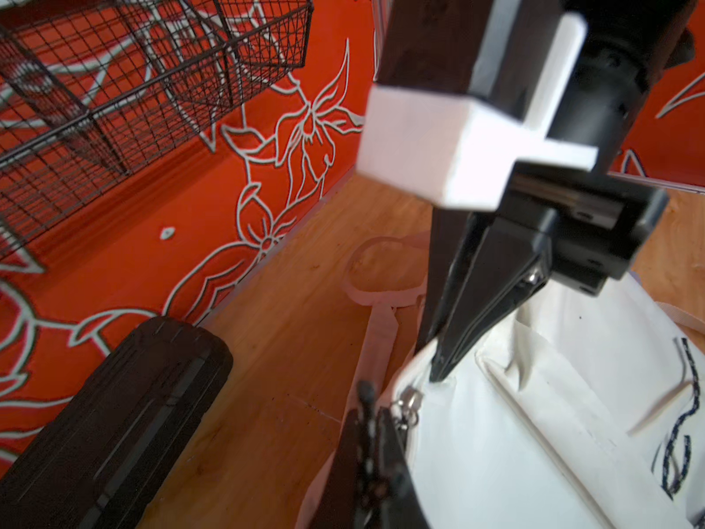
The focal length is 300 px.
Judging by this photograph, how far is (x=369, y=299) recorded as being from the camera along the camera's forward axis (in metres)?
0.447

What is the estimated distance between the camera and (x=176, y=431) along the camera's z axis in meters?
0.353

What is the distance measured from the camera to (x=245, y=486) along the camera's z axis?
1.114ft

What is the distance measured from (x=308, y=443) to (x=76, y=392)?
1.025 feet

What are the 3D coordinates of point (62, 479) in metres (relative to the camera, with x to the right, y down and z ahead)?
(-0.287, 0.199, 0.318)

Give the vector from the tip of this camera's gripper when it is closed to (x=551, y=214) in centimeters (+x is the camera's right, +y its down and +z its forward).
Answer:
(7.2, -6.6, 1.4)

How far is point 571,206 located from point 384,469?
11.1 cm

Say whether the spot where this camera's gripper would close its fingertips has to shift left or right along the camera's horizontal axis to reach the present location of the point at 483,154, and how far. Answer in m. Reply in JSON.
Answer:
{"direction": "right", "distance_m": 0.024}

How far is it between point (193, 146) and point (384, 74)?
436 mm

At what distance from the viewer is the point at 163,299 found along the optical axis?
1.500 feet

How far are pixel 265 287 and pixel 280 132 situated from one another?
10.07 inches

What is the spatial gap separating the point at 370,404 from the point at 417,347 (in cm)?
6.0

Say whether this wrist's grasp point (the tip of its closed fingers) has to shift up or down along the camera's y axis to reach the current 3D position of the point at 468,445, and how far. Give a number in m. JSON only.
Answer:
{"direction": "down", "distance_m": 0.038}

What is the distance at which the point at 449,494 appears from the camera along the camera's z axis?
5.51 inches

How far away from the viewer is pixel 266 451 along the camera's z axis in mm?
357

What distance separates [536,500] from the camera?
161 millimetres

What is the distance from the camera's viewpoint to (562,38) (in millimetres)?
65

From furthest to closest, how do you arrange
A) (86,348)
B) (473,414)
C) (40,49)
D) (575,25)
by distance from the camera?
(86,348), (40,49), (473,414), (575,25)

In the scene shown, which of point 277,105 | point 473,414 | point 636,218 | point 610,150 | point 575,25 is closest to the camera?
point 575,25

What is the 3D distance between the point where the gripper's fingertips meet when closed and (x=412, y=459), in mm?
46

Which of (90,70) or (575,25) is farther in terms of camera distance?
(90,70)

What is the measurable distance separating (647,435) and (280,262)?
1.626 ft

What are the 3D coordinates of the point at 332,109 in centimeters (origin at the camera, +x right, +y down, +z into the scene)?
(-3.9, -30.0, 60.3)

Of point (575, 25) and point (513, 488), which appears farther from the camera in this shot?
point (513, 488)

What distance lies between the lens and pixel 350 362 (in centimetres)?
39.8

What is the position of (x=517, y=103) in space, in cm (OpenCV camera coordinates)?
(3.7, -3.3, 6.2)
